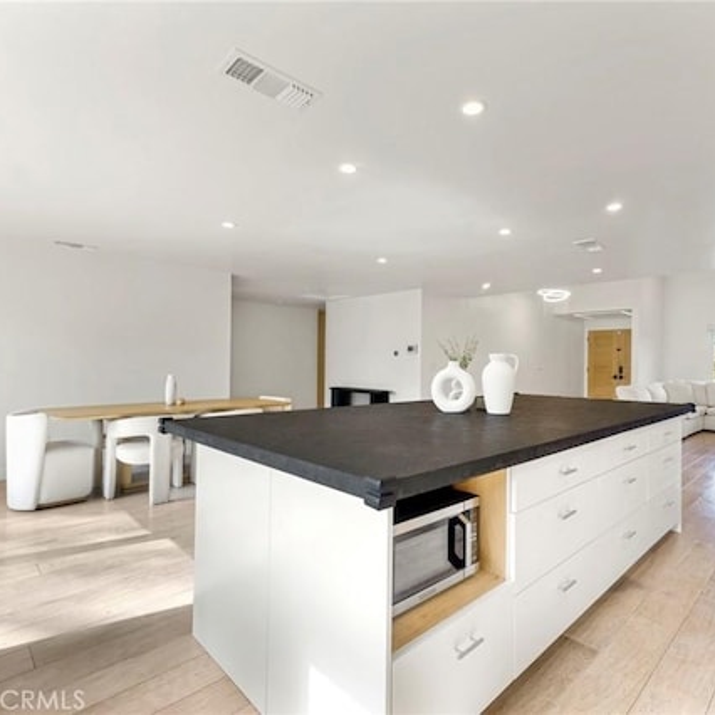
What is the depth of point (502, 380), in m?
2.289
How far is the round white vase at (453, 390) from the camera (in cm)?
231.4
